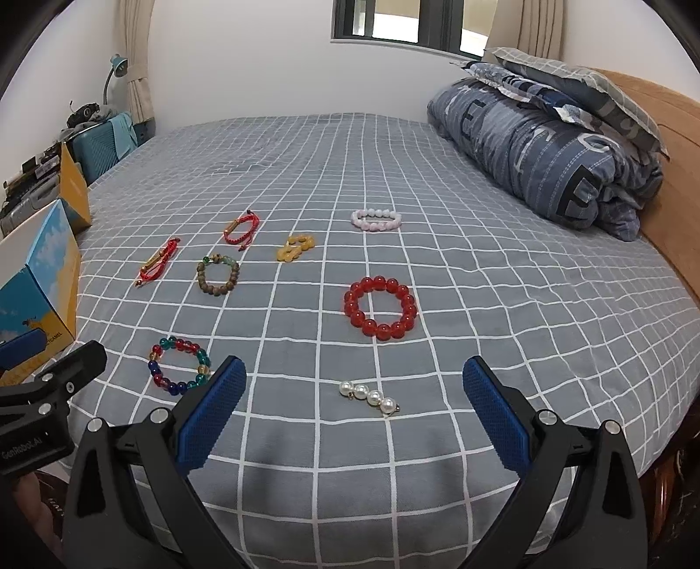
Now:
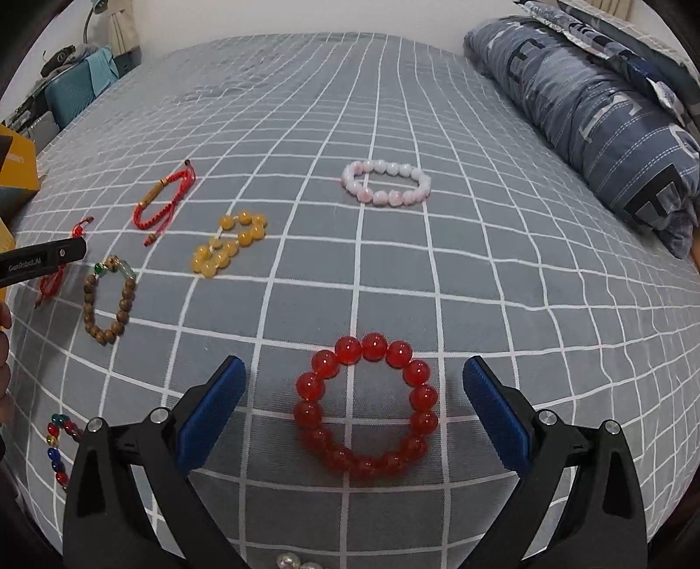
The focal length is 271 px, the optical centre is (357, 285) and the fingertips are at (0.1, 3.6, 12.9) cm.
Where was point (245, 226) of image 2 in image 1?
[302, 242]
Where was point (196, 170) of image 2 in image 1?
[258, 216]
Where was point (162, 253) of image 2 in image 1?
[253, 254]
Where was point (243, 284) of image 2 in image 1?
[309, 263]
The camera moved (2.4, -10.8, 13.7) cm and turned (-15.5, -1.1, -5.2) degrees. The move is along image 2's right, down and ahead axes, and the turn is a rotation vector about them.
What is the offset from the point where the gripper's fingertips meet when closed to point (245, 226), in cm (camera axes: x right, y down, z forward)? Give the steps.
Match in image 1: (302, 242)
Lens distortion: small
With the camera's turn undone = (302, 242) rotated by (15.5, 1.1, 5.2) degrees = (311, 157)
Shift in y = 157 - 226 = -69 px
Pixels from centre = 157 - 285 = -128 px
Depth = (focal length * move down - pixels from centre * move ahead) / shift = (271 * (-10.8) - (-128) * 13.7) / (-69) = (-2926.8 - (-1753.6)) / (-69) = -1173.2 / (-69) = 17.0 cm
Right of the camera ~ -7.7 cm
Down from the camera ~ -4.0 cm
From the fingertips = (right, down, depth) - fingertips = (-7.7, -4.0, 17.0) - (0.1, 3.6, 12.9) = (-7.8, -7.6, 4.1) cm
If I closed now, would that point be between the fingertips? no
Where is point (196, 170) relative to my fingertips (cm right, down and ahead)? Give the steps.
Match in image 1: (258, 216)
Lens distortion: too large to triangulate
Depth ~ 21.3 cm
Right of the camera ~ -15.9 cm
Down from the camera ~ -11.3 cm
From the fingertips = (right, down, depth) - fingertips = (-15.9, -11.3, 21.3) - (0.1, 3.6, 12.9) = (-16.0, -14.9, 8.4) cm
If I closed now, would that point be between the fingertips? no
